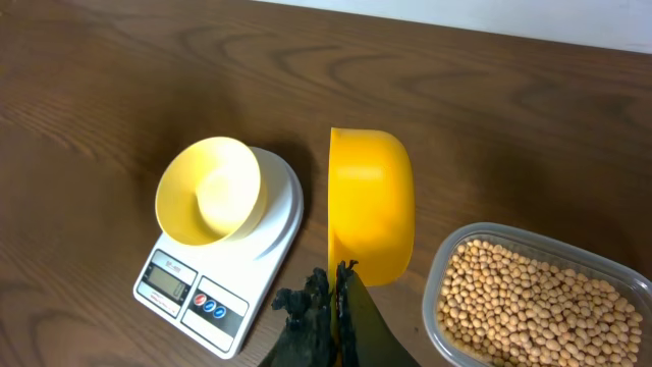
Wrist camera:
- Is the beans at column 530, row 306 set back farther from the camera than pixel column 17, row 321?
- No
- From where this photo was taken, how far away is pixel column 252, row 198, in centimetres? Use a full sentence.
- From the lens, pixel column 252, row 198 is about 32.4 cm away.
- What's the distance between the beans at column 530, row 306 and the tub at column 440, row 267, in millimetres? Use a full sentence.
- In the real scene, the beans at column 530, row 306 and the tub at column 440, row 267 are separated by 74 mm, point to point.
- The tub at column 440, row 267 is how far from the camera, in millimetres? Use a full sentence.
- In camera coordinates, the tub at column 440, row 267 has a depth of 275 mm.
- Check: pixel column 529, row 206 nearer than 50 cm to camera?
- Yes
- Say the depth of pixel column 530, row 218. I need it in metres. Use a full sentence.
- Pixel column 530, row 218 has a depth from the camera of 0.338 m.
